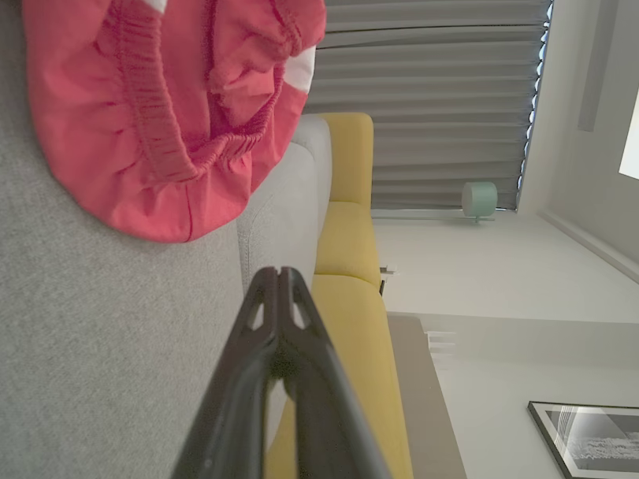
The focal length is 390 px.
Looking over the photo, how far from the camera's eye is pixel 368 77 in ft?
11.52

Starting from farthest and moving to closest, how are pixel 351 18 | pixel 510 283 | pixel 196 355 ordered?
1. pixel 351 18
2. pixel 510 283
3. pixel 196 355

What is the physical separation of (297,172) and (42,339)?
1.05 metres

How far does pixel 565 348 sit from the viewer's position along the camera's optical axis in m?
2.10

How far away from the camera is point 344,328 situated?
141.6 centimetres

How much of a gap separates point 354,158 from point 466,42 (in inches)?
59.79

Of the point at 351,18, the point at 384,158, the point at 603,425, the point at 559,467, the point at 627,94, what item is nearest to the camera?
the point at 559,467

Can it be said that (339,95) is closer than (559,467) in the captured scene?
No

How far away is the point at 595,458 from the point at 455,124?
2803 mm

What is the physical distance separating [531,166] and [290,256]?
349.8 cm

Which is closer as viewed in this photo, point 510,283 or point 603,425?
point 603,425

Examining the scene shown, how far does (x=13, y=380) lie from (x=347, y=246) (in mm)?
2022

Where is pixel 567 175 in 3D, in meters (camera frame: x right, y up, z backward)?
(2.105, 0.547, -3.495)

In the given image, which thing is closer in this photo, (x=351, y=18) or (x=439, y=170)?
(x=351, y=18)

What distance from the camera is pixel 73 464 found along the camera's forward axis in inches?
5.56

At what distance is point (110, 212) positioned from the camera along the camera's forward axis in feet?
0.49

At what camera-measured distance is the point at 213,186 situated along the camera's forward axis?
0.691ft

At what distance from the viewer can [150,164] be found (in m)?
0.15

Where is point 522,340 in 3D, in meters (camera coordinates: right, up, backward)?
(1.052, -0.529, -2.098)

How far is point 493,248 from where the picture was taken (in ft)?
9.81

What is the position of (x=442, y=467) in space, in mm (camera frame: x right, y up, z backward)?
(393, -733, -1251)

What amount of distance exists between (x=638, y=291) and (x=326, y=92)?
270.9 centimetres

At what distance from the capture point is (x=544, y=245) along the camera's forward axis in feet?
10.04
